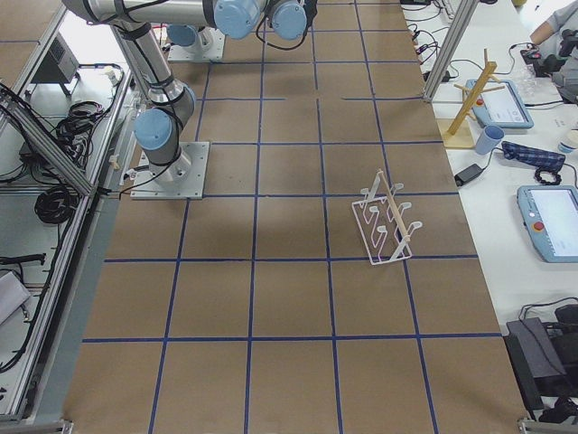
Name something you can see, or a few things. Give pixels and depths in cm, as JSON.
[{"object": "aluminium frame post", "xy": [441, 68], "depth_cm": 126.8}, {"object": "white wire cup rack", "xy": [382, 231], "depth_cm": 94.7}, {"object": "white paper cup", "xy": [570, 144], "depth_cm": 130.6}, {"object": "wooden mug tree stand", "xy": [461, 132], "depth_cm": 140.0}, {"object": "blue cup on desk", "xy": [491, 136], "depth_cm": 130.5}, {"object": "blue checked cloth", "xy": [538, 157], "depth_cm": 131.0}]
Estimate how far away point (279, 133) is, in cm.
132.6
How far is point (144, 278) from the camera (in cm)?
103.4
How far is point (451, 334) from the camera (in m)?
0.95
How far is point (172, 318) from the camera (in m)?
0.97
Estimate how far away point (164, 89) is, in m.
1.04
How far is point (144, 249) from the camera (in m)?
1.08
